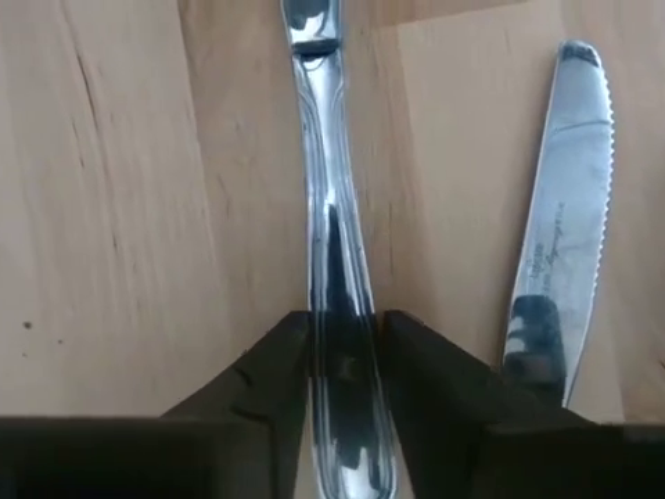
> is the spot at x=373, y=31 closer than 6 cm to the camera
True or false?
False.
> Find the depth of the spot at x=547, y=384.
The z-distance from the camera to the spot at x=547, y=384 is 9.1 cm.
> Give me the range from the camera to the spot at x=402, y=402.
The depth at the spot at x=402, y=402 is 8.9 cm.
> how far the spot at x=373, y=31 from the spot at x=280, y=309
From the spot at x=373, y=31 to the spot at x=280, y=309 it is 5.8 cm.
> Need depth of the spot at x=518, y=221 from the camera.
The spot at x=518, y=221 sits 9.0 cm from the camera.
